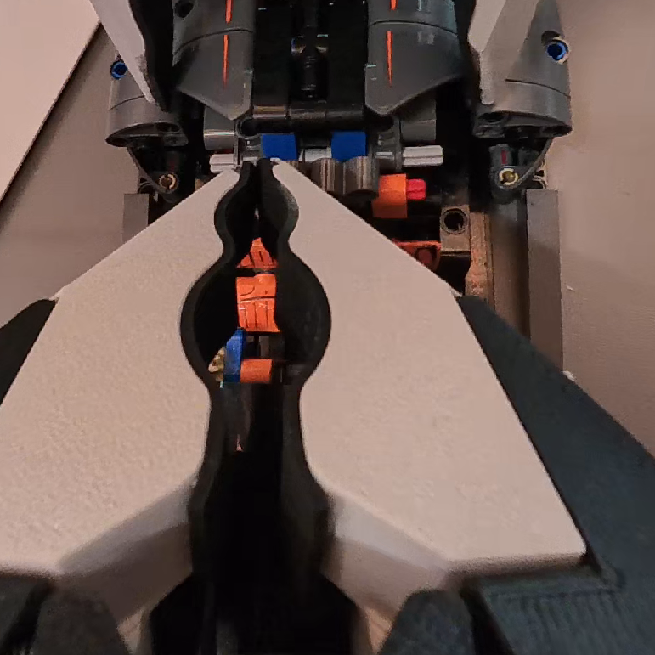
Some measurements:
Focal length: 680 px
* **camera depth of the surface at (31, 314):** 0.089 m
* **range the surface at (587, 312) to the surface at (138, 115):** 0.133 m
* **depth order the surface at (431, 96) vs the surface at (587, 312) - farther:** The surface at (587, 312)
